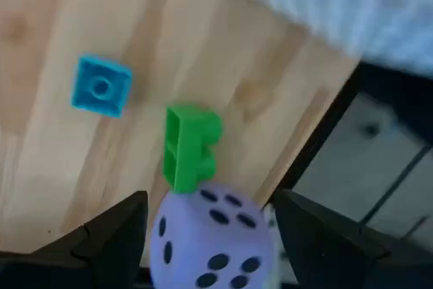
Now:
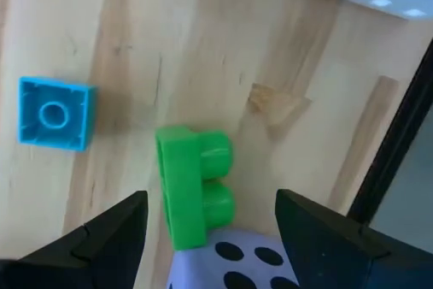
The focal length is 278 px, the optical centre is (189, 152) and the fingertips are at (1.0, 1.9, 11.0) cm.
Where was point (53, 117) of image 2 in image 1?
[100, 90]
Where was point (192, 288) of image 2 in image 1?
[186, 221]
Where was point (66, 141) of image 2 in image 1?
[106, 109]
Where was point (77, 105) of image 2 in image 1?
[120, 84]
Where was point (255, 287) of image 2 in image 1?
[227, 219]
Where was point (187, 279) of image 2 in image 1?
[184, 213]
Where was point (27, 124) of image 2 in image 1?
[80, 93]
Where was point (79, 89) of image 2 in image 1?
[126, 73]
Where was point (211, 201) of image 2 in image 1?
[202, 161]
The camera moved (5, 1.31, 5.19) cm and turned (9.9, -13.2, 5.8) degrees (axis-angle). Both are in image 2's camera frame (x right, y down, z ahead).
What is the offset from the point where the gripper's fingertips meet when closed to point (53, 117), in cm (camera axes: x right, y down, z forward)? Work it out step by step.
Same point in image 1: (100, 90)
Lens distortion: small
With the camera's turn undone = (100, 90) rotated by (-9.9, 13.2, -5.8) degrees = (165, 146)
Disparity in x = 165 − 53 = 112 px
Pixels from centre = 165 − 189 = -24 px
Depth = (focal length × move right − pixels from centre × move ahead) ÷ disparity = (278 × 5 − (-24) × 5.19) ÷ 112 = (1390 − (-124.56)) ÷ 112 = 1514.56 ÷ 112 = 13.5 cm
Right of the camera = (x − centre x) × depth ÷ focal length = (53 − 189) × 13.5 ÷ 278 = -6.6 cm
Down from the camera = (y − centre y) × depth ÷ focal length = (117 − 152) × 13.5 ÷ 278 = -1.7 cm
From the fingertips = (right, down, depth) − fingertips = (-6.6, -1.7, 13.5) − (1.0, 1.9, 11.0) = (-7.6, -3.6, 2.5) cm
Would the fingertips close on that exact spot? no
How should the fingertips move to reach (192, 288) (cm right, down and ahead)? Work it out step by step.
Same point in image 1: (186, 221)
Lens distortion: small
With the camera's turn undone = (186, 221) rotated by (-9.9, 13.2, -5.8) degrees = (263, 274)
Disparity in x = 263 − 192 = 71 px
Pixels from centre = 263 − 189 = 74 px
Depth = (focal length × move right − pixels from centre × move ahead) ÷ disparity = (278 × 5 − 74 × 5.19) ÷ 71 = (1390 − 384.06) ÷ 71 = 1005.94 ÷ 71 = 14.2 cm
Right of the camera = (x − centre x) × depth ÷ focal length = (192 − 189) × 14.2 ÷ 278 = 0.2 cm
Down from the camera = (y − centre y) × depth ÷ focal length = (288 − 152) × 14.2 ÷ 278 = 6.9 cm
From the fingertips = (right, down, depth) − fingertips = (0.2, 6.9, 14.2) − (1.0, 1.9, 11.0) = (-0.8, 5.0, 3.2) cm
Would the fingertips close on that exact spot? no
